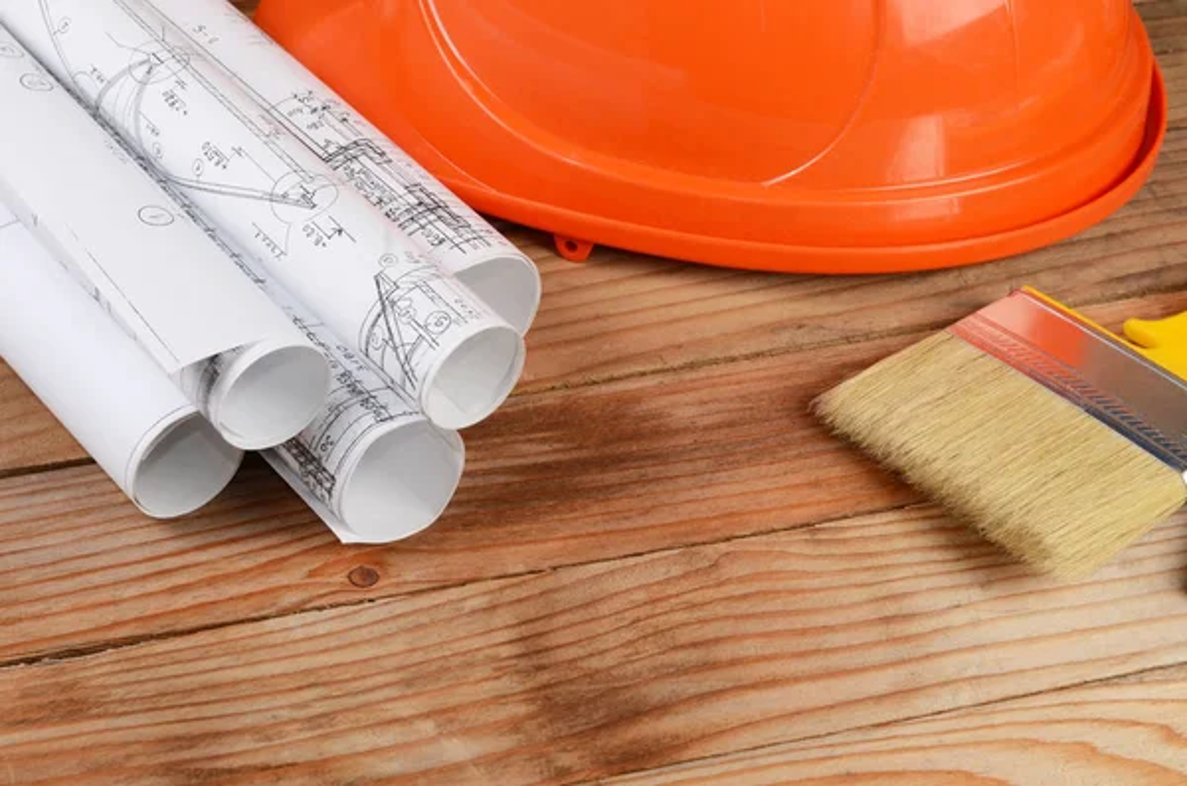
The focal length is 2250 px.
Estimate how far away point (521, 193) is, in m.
0.72
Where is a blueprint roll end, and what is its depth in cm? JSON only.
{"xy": [402, 482], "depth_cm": 64.2}
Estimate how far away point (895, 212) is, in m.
0.70
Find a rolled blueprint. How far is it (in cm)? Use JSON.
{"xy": [361, 436], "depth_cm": 62.2}
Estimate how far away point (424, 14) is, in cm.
70.9
